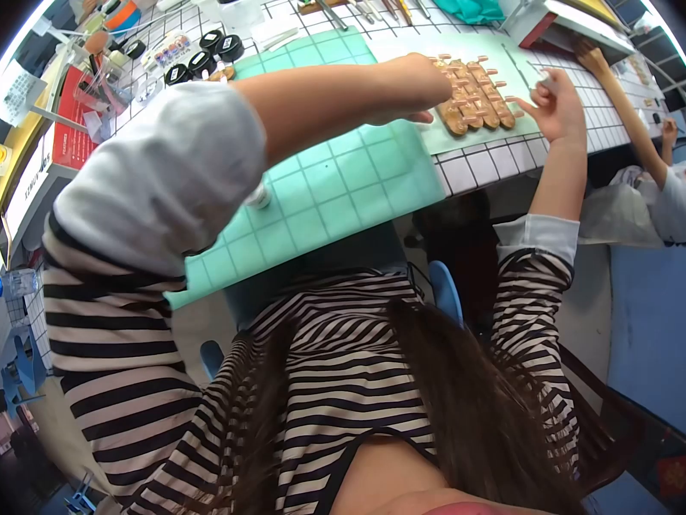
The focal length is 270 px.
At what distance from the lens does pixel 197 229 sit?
135mm

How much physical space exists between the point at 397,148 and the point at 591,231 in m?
0.76

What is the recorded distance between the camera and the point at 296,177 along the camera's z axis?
0.29 metres

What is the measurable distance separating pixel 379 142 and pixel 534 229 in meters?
0.22

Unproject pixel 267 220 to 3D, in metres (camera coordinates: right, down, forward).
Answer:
(-0.087, -0.043, 0.296)

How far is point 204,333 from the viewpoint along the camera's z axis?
106.9 centimetres

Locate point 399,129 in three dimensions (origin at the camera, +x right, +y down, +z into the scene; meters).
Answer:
(0.068, -0.157, 0.292)

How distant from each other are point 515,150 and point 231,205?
361 mm

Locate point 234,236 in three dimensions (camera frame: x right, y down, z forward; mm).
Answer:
(-128, -25, 296)

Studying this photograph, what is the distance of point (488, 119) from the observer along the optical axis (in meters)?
0.28

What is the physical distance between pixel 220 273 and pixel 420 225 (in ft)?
2.33

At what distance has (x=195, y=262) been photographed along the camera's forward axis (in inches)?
11.62

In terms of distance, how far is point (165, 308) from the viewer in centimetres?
15.9

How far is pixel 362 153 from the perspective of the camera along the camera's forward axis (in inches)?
11.55

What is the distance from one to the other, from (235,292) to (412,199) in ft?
1.32

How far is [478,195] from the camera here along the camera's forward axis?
0.79 m

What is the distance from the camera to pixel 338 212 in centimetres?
29.6
